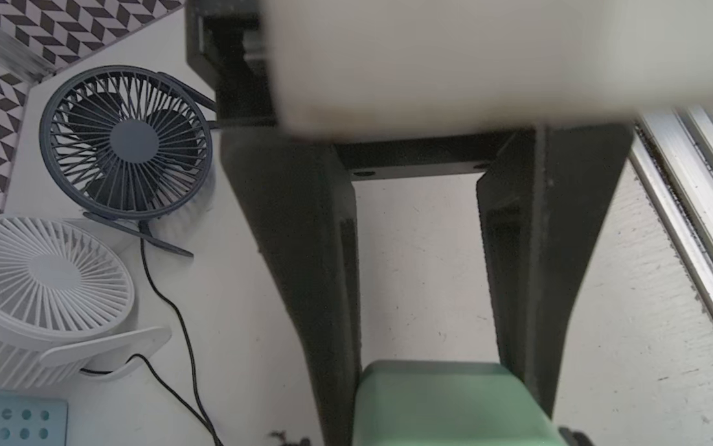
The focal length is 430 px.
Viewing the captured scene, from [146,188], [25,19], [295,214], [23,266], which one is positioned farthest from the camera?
[25,19]

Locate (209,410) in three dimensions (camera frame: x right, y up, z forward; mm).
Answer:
(-119, -142, 371)

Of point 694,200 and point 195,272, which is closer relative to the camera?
point 694,200

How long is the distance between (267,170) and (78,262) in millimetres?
374

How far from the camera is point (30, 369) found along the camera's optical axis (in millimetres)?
342

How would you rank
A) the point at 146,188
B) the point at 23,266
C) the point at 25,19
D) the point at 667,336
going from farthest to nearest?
the point at 25,19
the point at 146,188
the point at 23,266
the point at 667,336

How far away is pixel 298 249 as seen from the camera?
91 millimetres

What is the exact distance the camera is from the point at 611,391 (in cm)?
27.1

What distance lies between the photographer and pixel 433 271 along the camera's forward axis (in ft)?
1.094

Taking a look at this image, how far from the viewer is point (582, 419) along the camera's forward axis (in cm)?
27.2

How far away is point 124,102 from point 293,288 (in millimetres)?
387

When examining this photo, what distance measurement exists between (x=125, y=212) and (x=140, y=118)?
3.58 inches

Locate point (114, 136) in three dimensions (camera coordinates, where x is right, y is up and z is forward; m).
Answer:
(-0.216, 0.073, 0.396)

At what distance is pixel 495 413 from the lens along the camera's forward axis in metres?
0.084

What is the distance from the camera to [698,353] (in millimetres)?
260

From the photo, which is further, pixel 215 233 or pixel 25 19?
pixel 25 19

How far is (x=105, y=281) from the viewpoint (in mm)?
388

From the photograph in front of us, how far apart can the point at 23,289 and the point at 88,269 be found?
0.048 meters

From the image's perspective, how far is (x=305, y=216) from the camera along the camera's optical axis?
0.088m

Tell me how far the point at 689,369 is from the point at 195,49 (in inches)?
12.29

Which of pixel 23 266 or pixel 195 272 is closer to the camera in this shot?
pixel 23 266

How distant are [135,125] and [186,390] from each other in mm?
226

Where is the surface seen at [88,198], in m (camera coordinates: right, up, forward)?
(-0.220, 0.020, 0.368)
